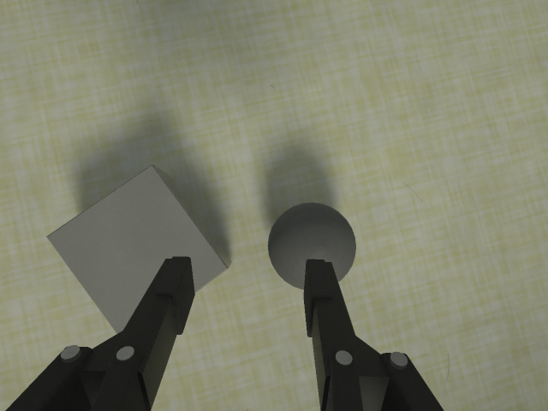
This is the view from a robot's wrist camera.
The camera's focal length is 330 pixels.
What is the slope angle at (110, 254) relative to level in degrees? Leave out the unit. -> 0
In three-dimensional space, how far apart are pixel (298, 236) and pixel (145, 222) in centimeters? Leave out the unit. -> 9.0
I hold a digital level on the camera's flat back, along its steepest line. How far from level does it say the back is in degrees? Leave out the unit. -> 6
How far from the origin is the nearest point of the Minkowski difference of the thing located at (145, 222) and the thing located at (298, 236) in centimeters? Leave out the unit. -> 2.6
